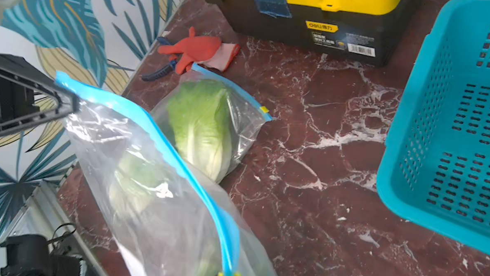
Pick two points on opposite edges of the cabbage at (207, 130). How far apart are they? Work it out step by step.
True size ≈ 9.9 cm
Endpoints: (173, 134), (231, 128)
Size in pixels = √((231 − 173)² + (134 − 128)²) = 58 px
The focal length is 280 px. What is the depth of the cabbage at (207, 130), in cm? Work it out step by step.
Distance = focal length × true size ÷ size in pixels = 280 × 9.9 ÷ 58 = 47.8 cm
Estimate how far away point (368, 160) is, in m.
0.40
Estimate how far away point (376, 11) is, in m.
0.34
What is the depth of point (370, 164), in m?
0.40
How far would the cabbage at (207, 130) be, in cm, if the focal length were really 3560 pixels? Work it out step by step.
Distance = focal length × true size ÷ size in pixels = 3560 × 9.9 ÷ 58 = 607.7 cm
